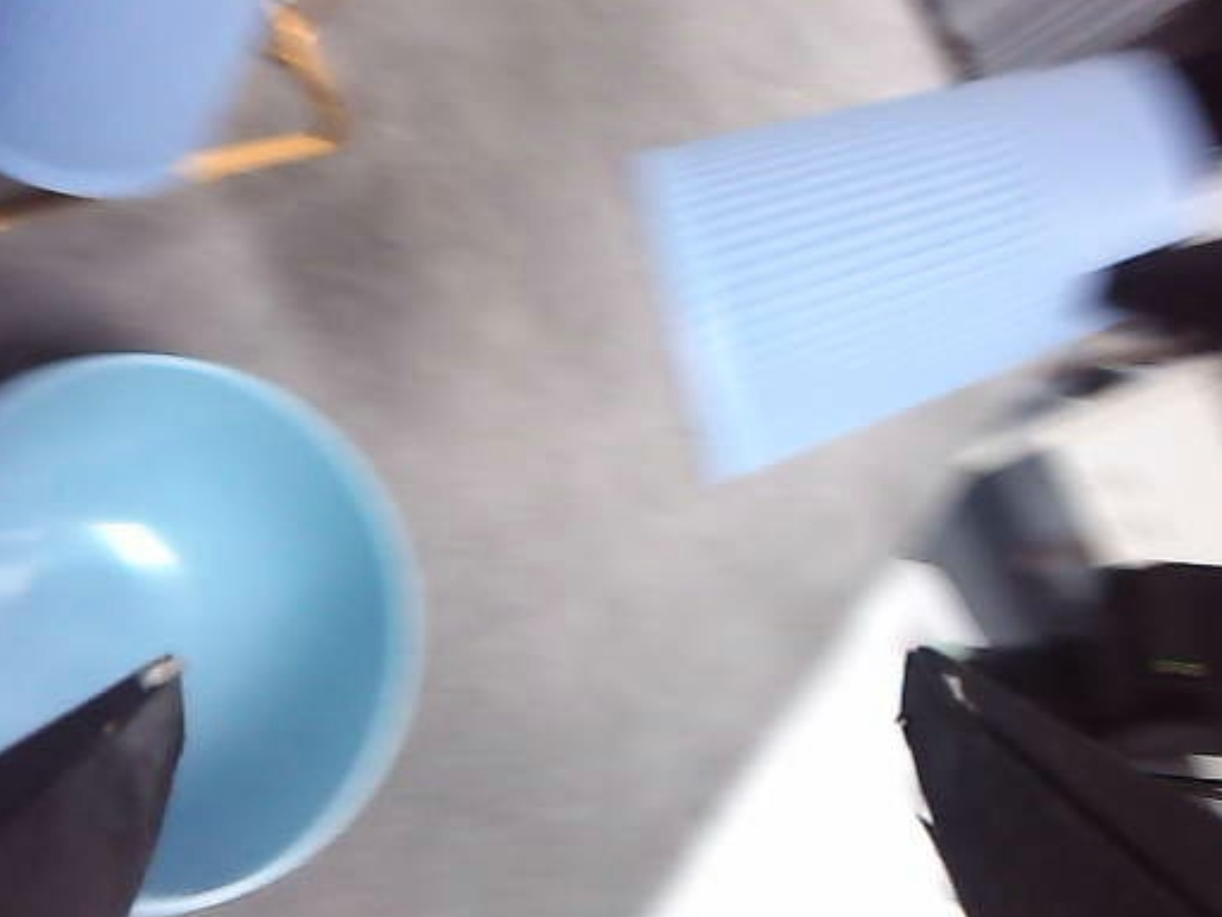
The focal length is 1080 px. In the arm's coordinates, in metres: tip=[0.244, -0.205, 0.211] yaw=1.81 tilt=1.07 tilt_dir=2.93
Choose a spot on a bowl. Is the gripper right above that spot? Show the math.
Bowl: at (122, 620)
Spot straight below the gripper: (29, 902)
Offset right in the image ≈ 0.002 m
Offset up in the image ≈ 0.063 m
Image right, in the arm's axes = (cos(yaw), sin(yaw)) = (cos(1.81), sin(1.81)) = (-0.237, 0.972)
Image up, in the arm's axes = (-sin(yaw), cos(yaw)) = (-0.972, -0.237)
Move = offset right · image right + offset up · image up = 0.002 · (-0.237, 0.972) + 0.063 · (-0.972, -0.237) = (-0.062, -0.013) m
New position = tip + move = (0.244, -0.205) + (-0.062, -0.013) = (0.182, -0.218) m
Length of the move = √((-0.062)² + (-0.013)²) = 0.063 m
Lined up (within 0.02 m)? 0.063 ≥ 0.02, so no
